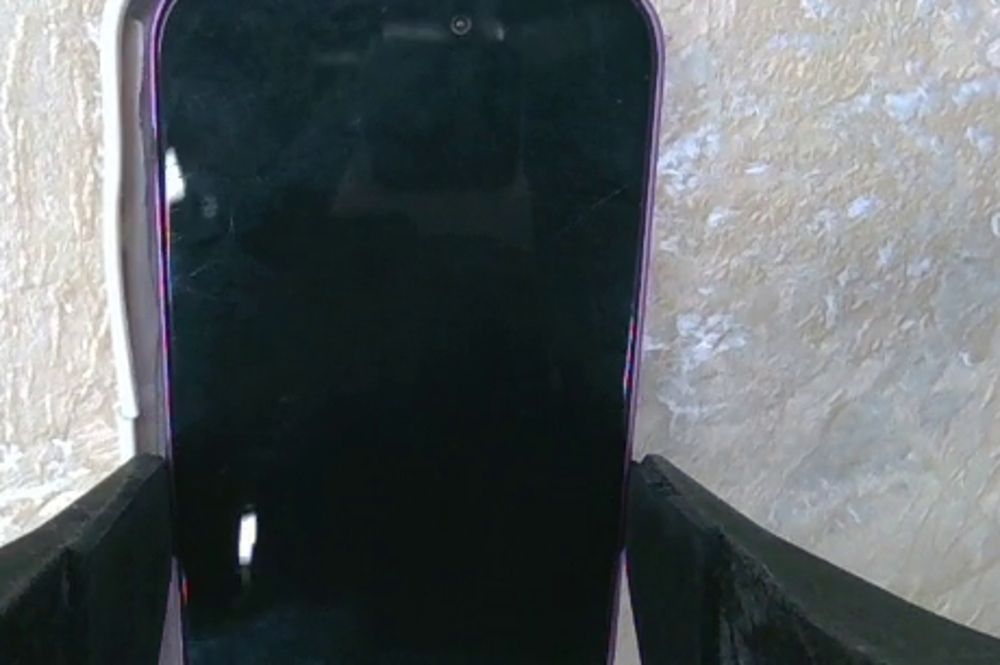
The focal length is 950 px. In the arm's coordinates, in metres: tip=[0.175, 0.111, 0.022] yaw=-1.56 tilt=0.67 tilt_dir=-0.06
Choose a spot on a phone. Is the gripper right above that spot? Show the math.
Phone: pixel (398, 142)
Going straight down, the gripper lands at: (402, 477)
Offset right in the picture ≈ 0.000 m
Offset up in the picture ≈ 0.051 m
Picture right, in the arm's axes = (cos(yaw), sin(yaw)) = (cos(-1.56), sin(-1.56)) = (0.011, -1.000)
Picture up, in the arm's axes = (-sin(yaw), cos(yaw)) = (1.000, 0.011)
Move = offset right × picture right + offset up × picture up = 0.000 × (0.011, -1.000) + 0.051 × (1.000, 0.011) = (0.051, 0.001) m
Goal = tip + move = (0.175, 0.111) + (0.051, 0.001) = (0.226, 0.112) m
Distance to move = √(0.051² + 0.001²) = 0.051 m
Lined up (within 0.02 m)? 0.051 ≥ 0.02, so no
